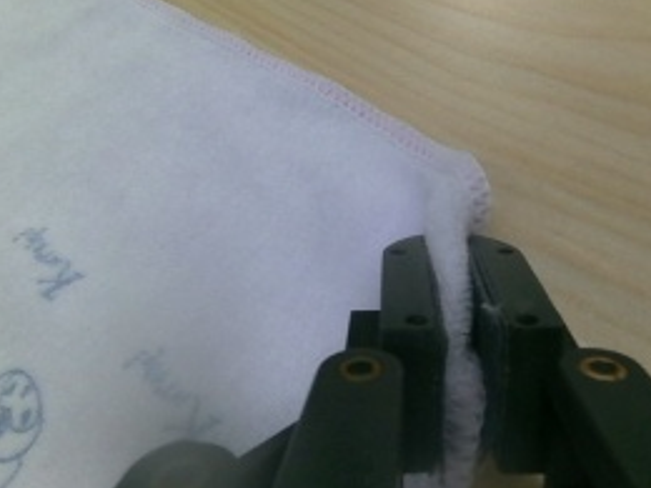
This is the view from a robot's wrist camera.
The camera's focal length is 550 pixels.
So how far away from us is point (279, 198) in this picture?

13.0 centimeters

So how far away from us is point (116, 251) in this picture?

13.6 centimeters

So how far away from us is point (639, 133) in this picture?

12.2 centimeters

